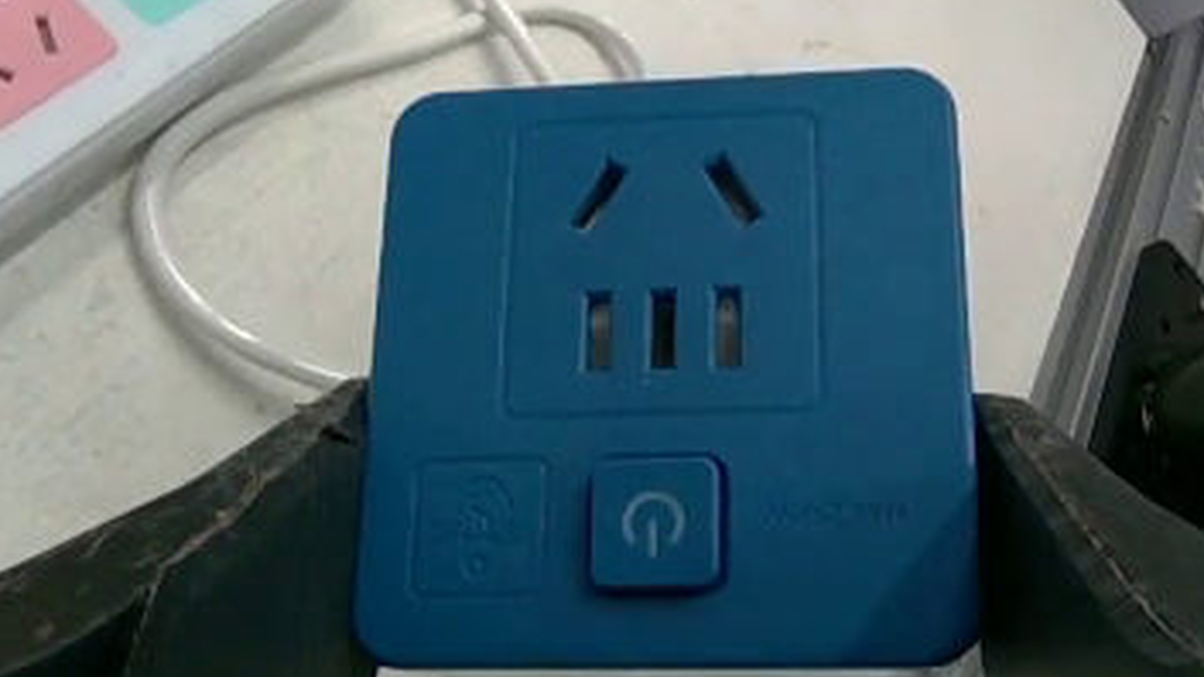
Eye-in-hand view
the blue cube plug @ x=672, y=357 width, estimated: 57 millimetres
